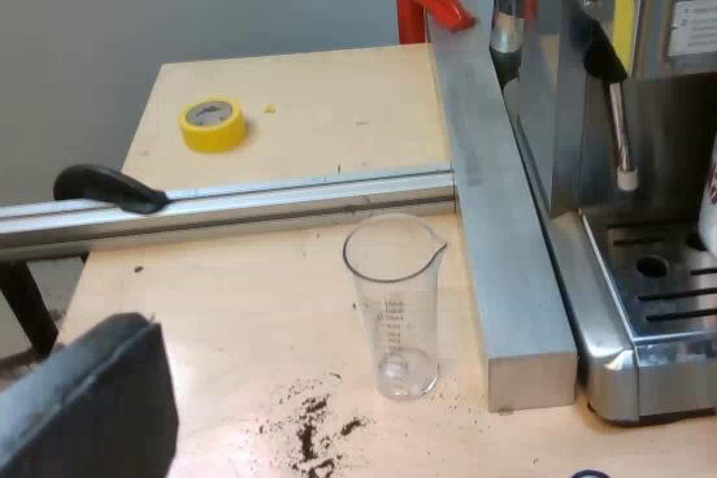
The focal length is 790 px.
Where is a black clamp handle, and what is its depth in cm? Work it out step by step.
Pixel: (111, 188)
Endpoints: (55, 179), (169, 198)
Apparent size = sqrt((169 - 55)**2 + (198 - 179)**2) = 116 px
Real size ~ 9.5 cm
Depth = focal length * real size / apparent size = 790 * 9.5 / 116 = 64.7 cm
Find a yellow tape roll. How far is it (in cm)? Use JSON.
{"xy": [212, 124], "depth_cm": 71.5}
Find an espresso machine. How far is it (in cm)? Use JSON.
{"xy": [611, 11], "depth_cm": 35.8}
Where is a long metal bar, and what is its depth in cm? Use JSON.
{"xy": [500, 230], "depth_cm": 53.2}
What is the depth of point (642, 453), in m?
0.453
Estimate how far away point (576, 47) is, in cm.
46.1
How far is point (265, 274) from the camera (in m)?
0.587
